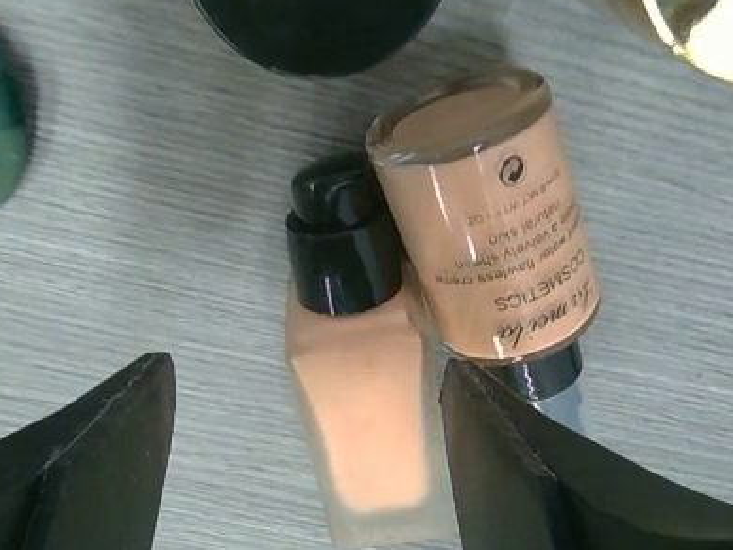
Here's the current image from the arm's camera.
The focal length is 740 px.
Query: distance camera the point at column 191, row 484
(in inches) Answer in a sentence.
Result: The image puts the point at column 191, row 484 at a depth of 8.5 inches.
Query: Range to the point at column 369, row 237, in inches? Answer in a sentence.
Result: In camera coordinates, the point at column 369, row 237 has a depth of 5.9 inches.
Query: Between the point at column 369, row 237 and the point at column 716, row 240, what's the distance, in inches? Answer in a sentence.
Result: distance from the point at column 369, row 237 to the point at column 716, row 240 is roughly 3.6 inches
